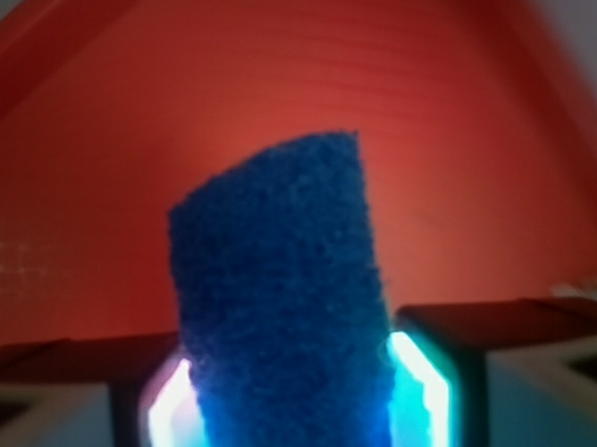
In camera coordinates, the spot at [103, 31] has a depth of 4.7 in.
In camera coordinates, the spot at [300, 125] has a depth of 5.0 in.
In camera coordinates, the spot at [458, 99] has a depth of 5.2 in.
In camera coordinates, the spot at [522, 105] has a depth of 5.4 in.
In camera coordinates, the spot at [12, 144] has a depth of 4.7 in.
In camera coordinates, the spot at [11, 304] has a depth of 4.9 in.
